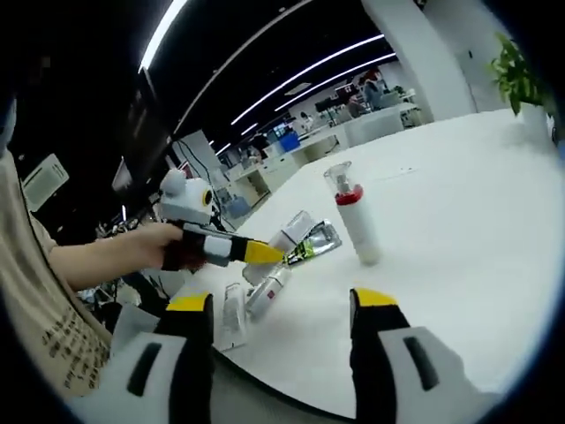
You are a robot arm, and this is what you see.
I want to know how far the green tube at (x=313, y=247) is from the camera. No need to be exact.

16 in

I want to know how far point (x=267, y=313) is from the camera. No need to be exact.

12 in

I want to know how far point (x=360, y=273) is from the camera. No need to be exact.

11 in

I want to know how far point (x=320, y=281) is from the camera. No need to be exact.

12 in

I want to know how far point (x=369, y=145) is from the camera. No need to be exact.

36 in

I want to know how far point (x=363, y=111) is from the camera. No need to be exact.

132 in

